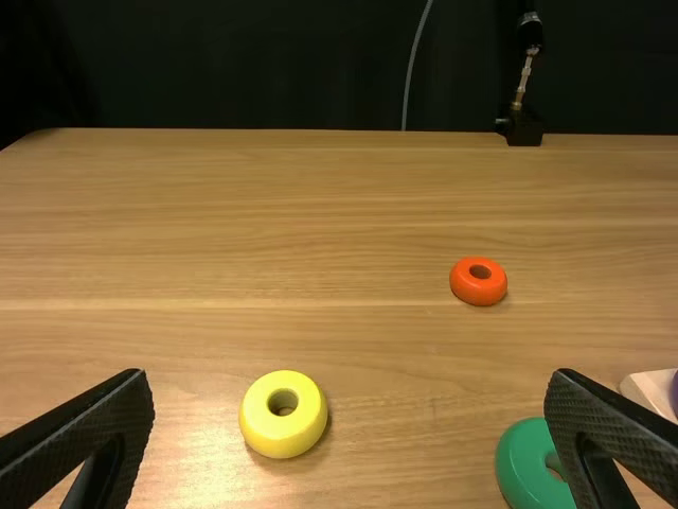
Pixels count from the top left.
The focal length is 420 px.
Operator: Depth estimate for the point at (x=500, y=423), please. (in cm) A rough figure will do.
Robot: It's 24 cm away.
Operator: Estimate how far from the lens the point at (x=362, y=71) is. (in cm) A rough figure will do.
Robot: Its depth is about 63 cm.
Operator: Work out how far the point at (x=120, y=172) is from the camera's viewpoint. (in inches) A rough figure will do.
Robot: Estimated at 19 in.
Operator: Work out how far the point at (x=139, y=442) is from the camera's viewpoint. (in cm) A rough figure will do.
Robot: Around 8 cm.
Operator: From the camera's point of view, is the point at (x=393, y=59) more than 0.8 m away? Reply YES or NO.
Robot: NO
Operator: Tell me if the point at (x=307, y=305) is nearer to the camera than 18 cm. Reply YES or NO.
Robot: NO
